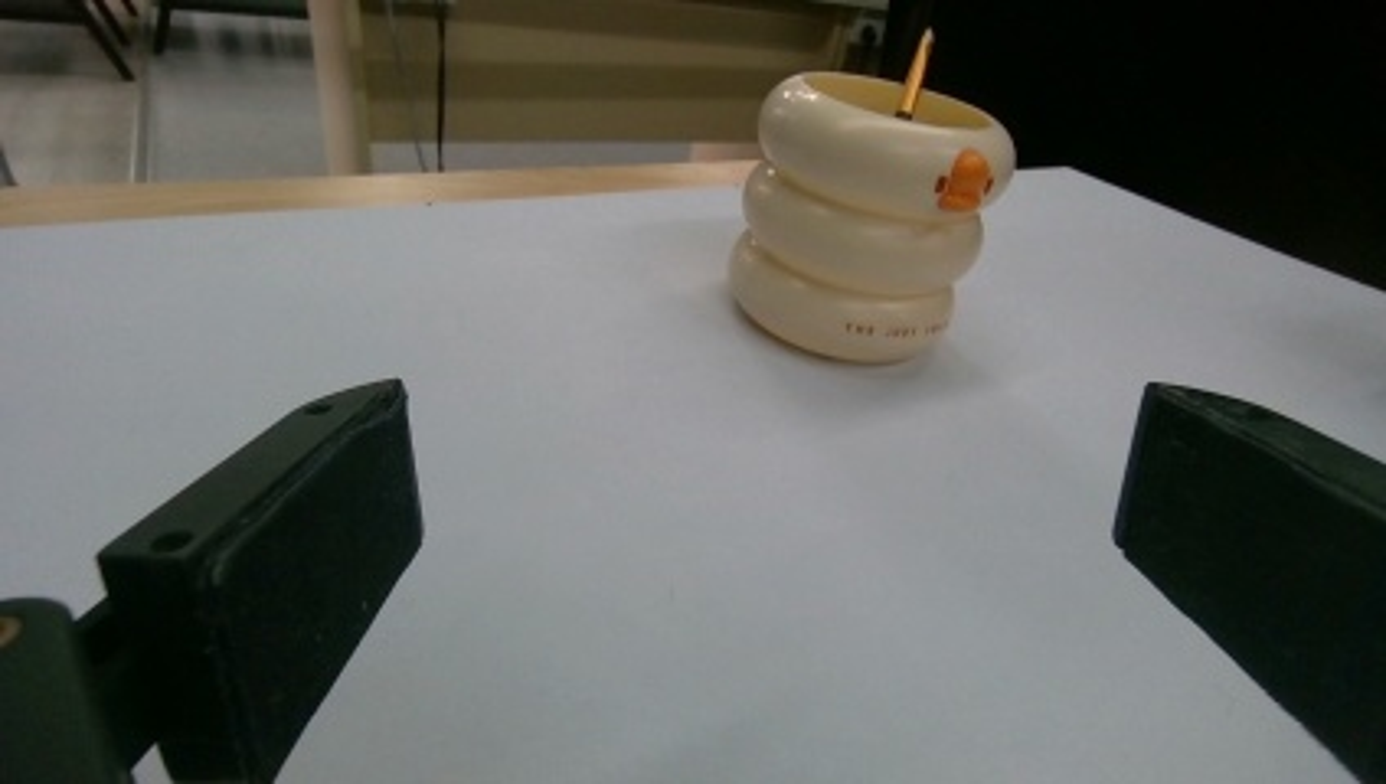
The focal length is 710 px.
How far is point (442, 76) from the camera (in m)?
1.398
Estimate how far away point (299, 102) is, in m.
2.457
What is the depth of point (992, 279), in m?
0.409
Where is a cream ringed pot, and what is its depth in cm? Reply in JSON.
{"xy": [871, 223], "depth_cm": 26.5}
